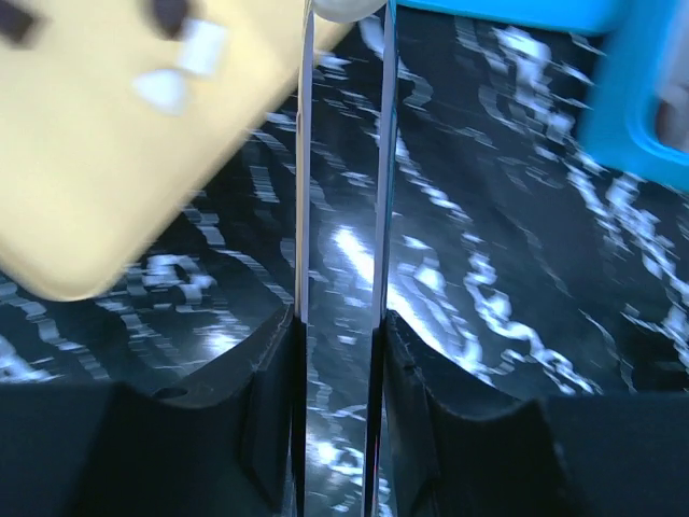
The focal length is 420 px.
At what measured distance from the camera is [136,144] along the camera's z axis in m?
0.291

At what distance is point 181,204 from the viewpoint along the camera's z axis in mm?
297

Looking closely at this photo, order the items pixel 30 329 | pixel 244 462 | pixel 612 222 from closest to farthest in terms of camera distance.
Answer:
pixel 244 462
pixel 30 329
pixel 612 222

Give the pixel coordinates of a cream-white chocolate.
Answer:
(345,7)

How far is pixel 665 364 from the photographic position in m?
0.359

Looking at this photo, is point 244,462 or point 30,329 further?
point 30,329

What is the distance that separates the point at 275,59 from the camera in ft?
0.964

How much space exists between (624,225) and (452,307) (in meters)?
0.159

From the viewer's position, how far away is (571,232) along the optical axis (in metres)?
0.337

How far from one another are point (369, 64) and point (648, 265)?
0.281 m

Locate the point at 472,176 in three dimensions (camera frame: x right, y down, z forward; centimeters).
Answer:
(9.7, -6.7, 32.3)

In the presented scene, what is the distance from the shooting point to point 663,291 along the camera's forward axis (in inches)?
13.84

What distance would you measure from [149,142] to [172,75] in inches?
1.93

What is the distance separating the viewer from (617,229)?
341 mm

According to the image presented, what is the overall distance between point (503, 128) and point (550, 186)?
6.0 centimetres

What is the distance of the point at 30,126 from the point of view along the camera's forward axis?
0.282 meters

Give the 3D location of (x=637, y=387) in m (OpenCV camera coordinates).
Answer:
(0.252, 0.108, 0.359)
